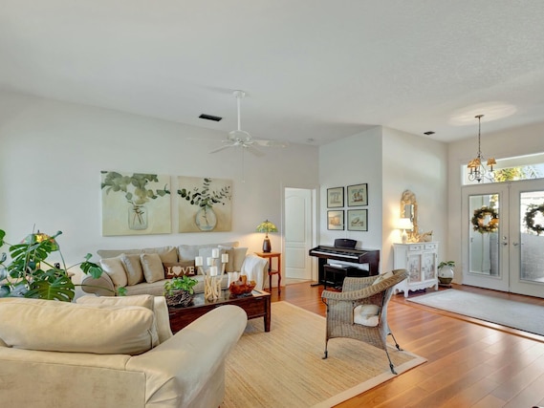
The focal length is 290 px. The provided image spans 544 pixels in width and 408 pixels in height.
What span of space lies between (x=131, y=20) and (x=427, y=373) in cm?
401

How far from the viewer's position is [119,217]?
4.77 m

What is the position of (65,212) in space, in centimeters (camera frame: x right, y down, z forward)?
(-303, 13, 443)

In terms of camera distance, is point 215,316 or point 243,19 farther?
point 243,19

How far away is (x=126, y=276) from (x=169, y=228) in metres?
1.18

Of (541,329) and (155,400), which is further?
(541,329)

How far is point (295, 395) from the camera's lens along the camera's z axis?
2.32m

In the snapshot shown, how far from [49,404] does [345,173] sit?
5.63 m

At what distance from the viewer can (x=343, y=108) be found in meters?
4.46

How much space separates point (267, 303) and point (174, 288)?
3.62 feet

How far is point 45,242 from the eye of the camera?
99.6 inches

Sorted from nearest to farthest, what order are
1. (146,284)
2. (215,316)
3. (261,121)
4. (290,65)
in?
1. (215,316)
2. (290,65)
3. (146,284)
4. (261,121)

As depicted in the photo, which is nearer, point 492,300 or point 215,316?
point 215,316

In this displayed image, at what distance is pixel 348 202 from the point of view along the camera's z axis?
597 cm

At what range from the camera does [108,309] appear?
1438 millimetres

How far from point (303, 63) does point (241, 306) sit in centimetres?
282

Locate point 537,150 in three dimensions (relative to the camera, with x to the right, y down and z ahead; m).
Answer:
(4.71, -0.95, 5.01)

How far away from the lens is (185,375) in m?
1.31

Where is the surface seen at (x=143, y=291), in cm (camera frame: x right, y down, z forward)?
(-175, 120, 409)

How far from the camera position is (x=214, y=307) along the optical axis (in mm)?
3240

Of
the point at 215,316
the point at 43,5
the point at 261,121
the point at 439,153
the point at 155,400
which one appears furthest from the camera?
the point at 439,153

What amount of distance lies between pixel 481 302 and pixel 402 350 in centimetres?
265

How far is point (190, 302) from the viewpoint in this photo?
3.29 m
